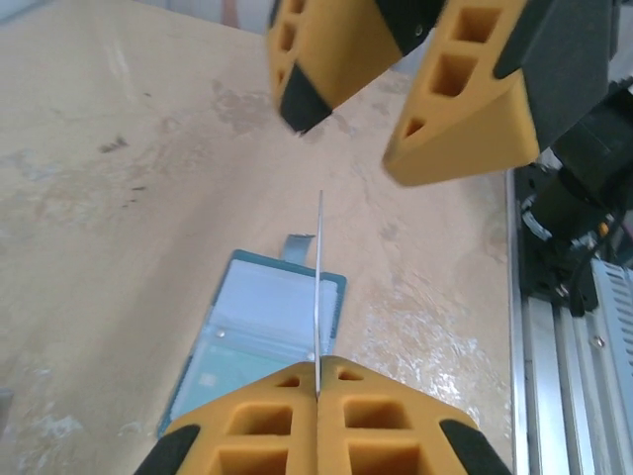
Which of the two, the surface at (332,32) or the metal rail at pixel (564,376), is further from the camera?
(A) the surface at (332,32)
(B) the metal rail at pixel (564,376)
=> (B) the metal rail at pixel (564,376)
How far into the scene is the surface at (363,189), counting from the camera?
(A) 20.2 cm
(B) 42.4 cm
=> (B) 42.4 cm
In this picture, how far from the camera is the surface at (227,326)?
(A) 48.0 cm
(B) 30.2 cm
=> (B) 30.2 cm
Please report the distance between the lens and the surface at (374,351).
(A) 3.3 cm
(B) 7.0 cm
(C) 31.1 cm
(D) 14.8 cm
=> (C) 31.1 cm
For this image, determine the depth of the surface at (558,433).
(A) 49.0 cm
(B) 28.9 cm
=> (B) 28.9 cm
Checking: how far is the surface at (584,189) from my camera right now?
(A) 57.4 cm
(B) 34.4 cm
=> (B) 34.4 cm
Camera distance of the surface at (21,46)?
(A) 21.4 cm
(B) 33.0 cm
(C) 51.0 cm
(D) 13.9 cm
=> (C) 51.0 cm
